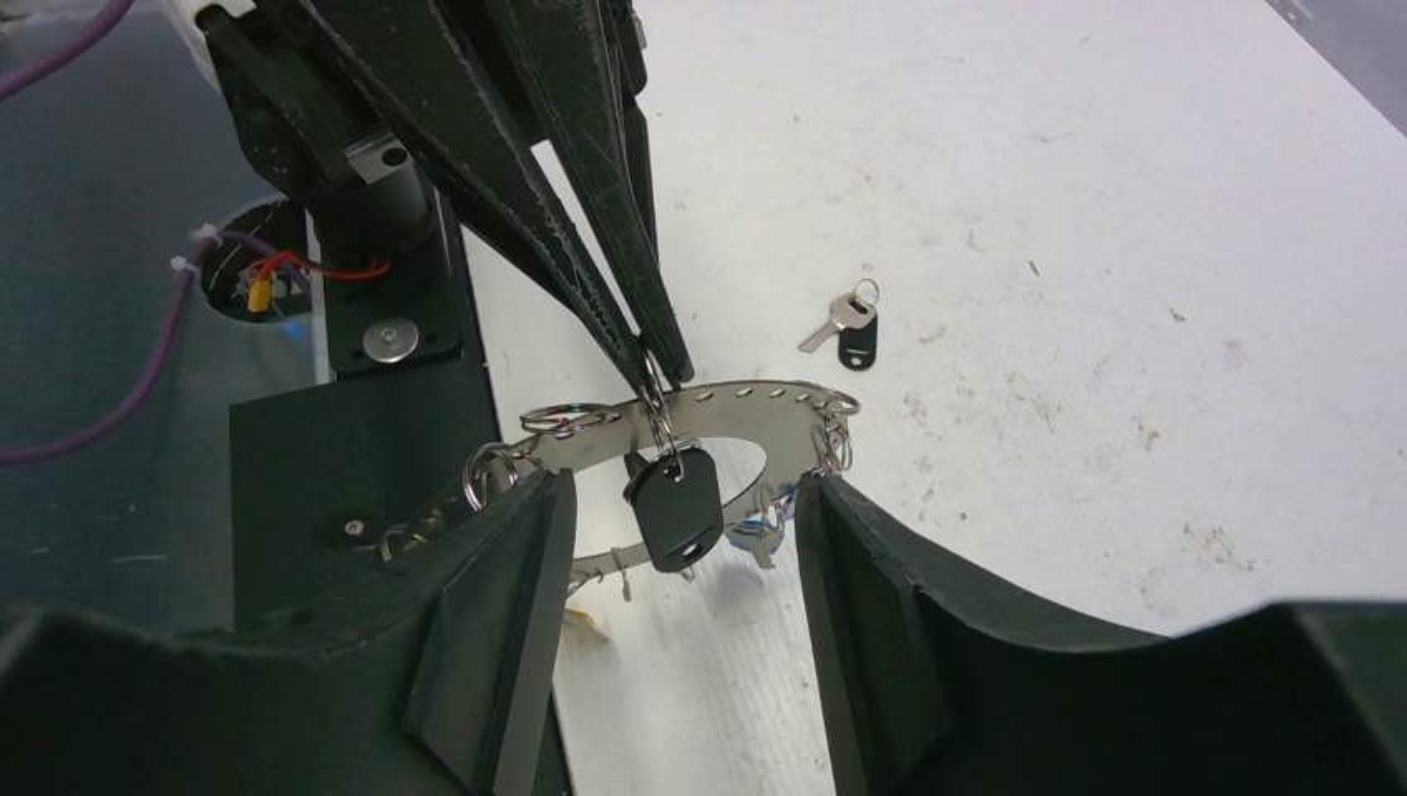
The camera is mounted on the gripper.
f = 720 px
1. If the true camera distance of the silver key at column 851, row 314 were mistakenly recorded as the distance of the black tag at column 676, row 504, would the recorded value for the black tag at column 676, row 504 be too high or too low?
too high
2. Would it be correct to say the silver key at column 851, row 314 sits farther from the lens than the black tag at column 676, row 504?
yes
